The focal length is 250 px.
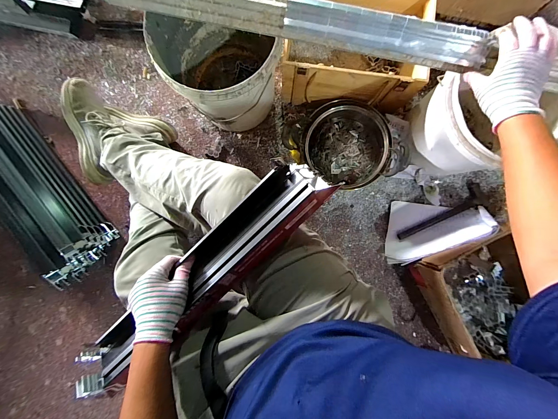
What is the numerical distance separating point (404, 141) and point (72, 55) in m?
1.151

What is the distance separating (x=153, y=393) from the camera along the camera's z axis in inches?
14.70

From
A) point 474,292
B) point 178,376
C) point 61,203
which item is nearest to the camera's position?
point 178,376

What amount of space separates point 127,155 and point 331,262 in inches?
22.05

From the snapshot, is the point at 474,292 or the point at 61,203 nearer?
the point at 61,203

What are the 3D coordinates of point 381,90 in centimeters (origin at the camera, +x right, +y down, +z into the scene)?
(28.1, -32.7, 69.9)

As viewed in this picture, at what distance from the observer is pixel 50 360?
871 mm

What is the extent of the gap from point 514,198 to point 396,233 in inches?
18.36

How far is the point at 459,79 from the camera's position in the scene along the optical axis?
53.0 cm

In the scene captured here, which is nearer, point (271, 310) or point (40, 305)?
point (271, 310)

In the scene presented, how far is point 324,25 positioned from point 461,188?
0.706 metres

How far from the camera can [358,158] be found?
82.0 cm

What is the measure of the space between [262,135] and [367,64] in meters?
0.419

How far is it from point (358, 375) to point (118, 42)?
3.812 feet

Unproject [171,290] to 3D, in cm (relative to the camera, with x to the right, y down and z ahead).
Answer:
(-17.5, 13.1, 41.4)

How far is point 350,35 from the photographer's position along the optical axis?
498mm

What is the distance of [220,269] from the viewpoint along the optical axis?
0.429m

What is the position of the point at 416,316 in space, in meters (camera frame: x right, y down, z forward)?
(0.457, 0.355, 0.845)

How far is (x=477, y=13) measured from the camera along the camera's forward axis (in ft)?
2.455

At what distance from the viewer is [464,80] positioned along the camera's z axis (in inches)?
20.13

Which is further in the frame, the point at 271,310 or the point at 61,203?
the point at 61,203

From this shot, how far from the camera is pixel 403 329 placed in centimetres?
83.8

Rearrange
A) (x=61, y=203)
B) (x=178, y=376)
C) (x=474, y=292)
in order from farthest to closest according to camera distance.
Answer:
(x=474, y=292)
(x=61, y=203)
(x=178, y=376)
